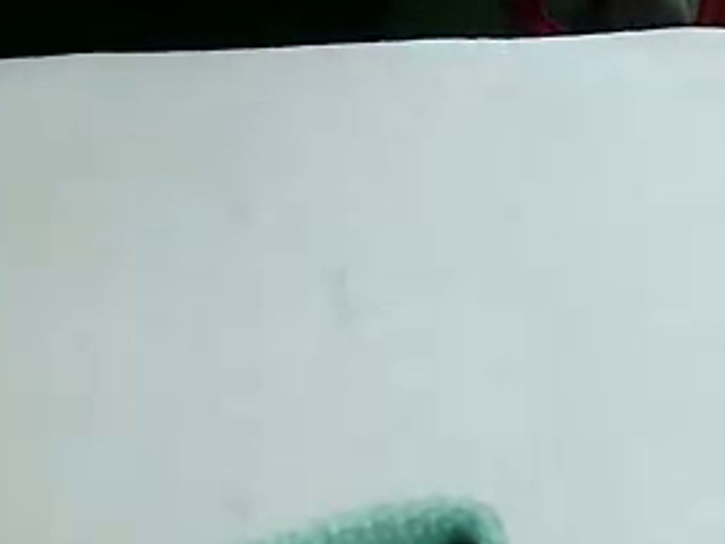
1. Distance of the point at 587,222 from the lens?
Around 0.33 m
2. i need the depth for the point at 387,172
Around 0.35 m
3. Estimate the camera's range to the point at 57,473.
Around 0.31 m
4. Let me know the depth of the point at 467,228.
Around 0.33 m
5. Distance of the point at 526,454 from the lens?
Around 0.30 m
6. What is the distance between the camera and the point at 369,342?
Around 0.32 m
